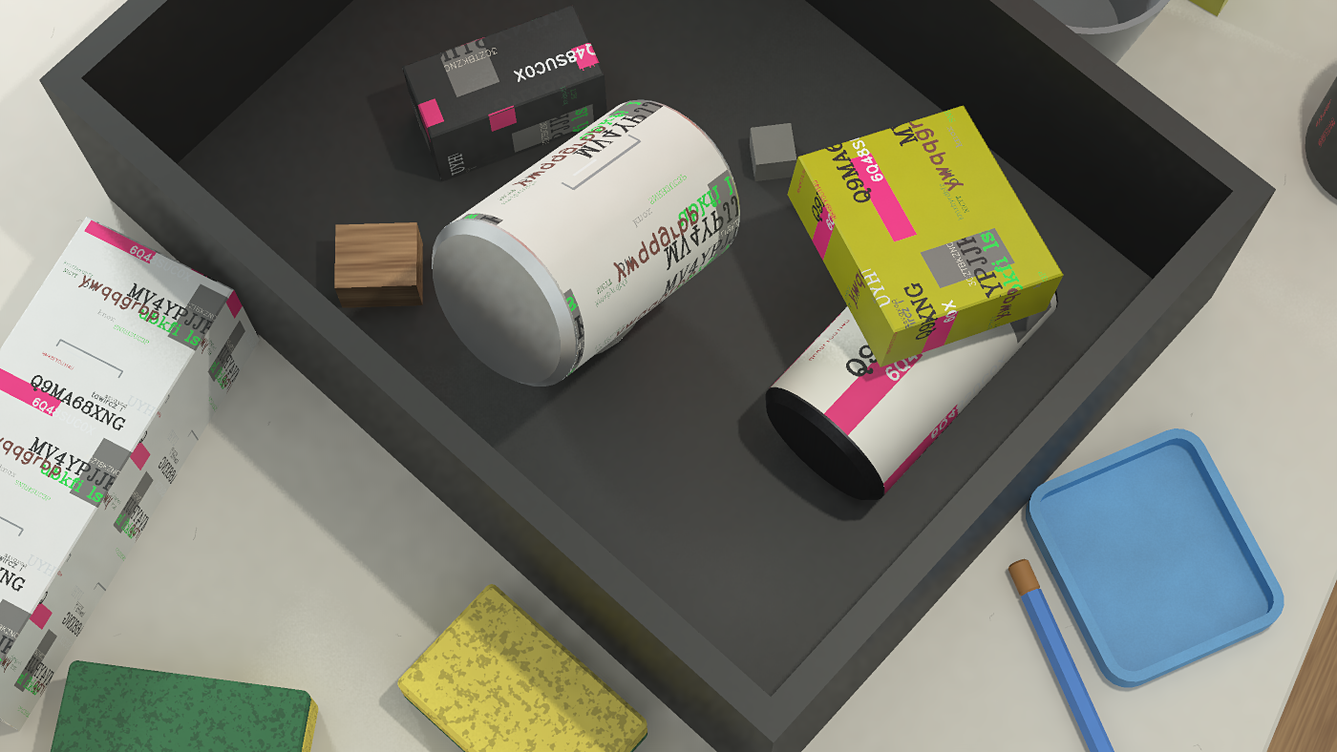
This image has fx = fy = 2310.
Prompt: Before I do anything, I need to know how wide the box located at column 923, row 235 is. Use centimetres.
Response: 8.2

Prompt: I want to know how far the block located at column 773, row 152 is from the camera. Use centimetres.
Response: 103.4

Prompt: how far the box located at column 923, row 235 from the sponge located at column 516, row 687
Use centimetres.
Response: 24.9

